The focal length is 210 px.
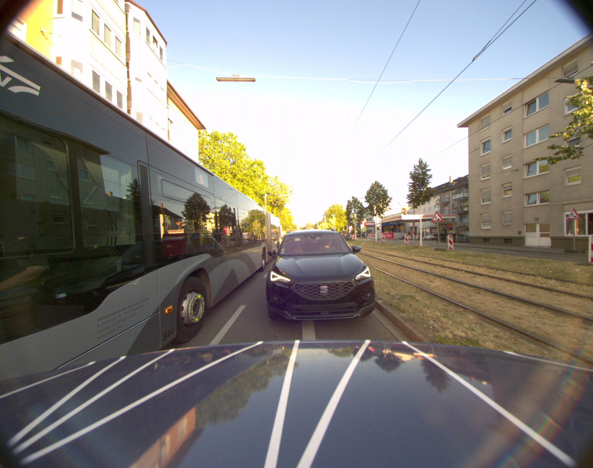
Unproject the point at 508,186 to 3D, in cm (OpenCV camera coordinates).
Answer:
(2053, -491, 2031)

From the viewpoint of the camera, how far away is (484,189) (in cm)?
2286

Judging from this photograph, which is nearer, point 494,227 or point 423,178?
point 423,178

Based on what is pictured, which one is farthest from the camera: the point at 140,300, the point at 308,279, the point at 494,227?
the point at 494,227

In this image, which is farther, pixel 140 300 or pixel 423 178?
pixel 423 178

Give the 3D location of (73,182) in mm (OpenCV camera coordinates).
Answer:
(-1756, -422, 1632)

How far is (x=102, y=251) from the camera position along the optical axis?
75.9 inches

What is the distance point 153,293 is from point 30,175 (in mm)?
1436

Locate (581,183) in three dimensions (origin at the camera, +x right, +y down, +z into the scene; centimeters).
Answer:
(2044, -382, 1499)

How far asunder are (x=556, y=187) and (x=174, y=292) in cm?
2643

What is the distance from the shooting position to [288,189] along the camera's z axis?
48937mm

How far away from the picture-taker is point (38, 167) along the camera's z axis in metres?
1.35

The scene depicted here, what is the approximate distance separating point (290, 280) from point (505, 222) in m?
27.1

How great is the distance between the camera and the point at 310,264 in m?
4.00

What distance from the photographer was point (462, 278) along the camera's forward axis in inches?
287

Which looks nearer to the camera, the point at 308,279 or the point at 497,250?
the point at 308,279

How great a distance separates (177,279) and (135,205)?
1.11 meters

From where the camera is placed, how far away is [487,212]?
73.6ft

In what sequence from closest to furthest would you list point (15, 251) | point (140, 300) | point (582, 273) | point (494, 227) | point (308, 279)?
1. point (15, 251)
2. point (140, 300)
3. point (308, 279)
4. point (582, 273)
5. point (494, 227)

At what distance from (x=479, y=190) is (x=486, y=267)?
19826 millimetres

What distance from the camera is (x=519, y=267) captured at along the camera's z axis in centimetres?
882

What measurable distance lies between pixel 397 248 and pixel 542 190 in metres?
12.6

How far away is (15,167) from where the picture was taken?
1.19 metres
